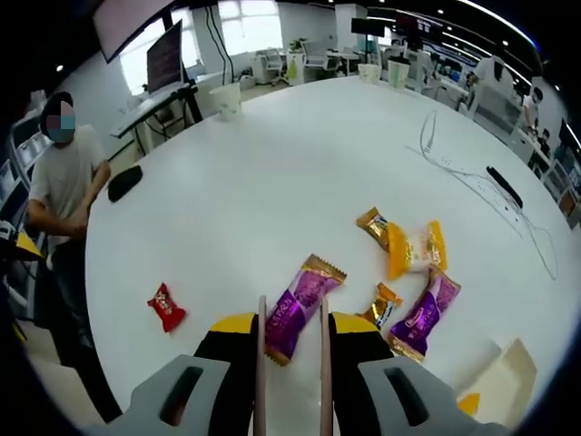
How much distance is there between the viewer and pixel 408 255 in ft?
0.472

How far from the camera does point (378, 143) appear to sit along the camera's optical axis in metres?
0.278

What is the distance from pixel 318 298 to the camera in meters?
0.138

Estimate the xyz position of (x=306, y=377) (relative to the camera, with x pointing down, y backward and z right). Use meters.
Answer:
(0.115, -0.111, 0.010)

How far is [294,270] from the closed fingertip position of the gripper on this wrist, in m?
0.042

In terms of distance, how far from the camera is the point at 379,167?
240mm

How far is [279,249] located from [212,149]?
245 mm

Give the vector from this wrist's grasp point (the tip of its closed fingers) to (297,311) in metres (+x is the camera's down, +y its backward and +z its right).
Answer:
(0.007, -0.002, -0.008)

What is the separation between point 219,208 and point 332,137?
213mm

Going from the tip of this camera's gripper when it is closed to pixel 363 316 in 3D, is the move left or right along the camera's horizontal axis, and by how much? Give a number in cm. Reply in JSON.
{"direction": "right", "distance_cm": 4.2}

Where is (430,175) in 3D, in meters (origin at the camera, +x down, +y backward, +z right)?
(-0.073, -0.227, 0.205)

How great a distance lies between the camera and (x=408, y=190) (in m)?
0.212

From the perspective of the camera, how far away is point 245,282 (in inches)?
6.36

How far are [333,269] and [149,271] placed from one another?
202 millimetres

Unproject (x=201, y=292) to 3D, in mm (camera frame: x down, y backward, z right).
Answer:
(64, -157, -86)

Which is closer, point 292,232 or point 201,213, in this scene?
point 292,232

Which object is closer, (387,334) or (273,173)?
(387,334)

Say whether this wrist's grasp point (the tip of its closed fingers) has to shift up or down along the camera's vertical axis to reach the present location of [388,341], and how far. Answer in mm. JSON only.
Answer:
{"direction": "down", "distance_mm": 36}

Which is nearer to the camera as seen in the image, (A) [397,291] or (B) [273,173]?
(A) [397,291]

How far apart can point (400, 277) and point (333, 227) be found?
8.2 cm

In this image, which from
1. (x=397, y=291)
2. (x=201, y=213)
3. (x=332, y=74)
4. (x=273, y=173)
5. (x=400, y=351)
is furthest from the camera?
(x=332, y=74)

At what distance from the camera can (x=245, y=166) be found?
0.861 feet

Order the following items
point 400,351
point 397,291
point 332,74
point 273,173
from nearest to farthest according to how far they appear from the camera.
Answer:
point 400,351
point 397,291
point 273,173
point 332,74

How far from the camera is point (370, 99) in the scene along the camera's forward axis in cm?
43.0

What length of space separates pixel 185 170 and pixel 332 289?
0.956 feet

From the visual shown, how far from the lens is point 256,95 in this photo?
2.878 meters

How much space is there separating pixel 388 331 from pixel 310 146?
0.265m
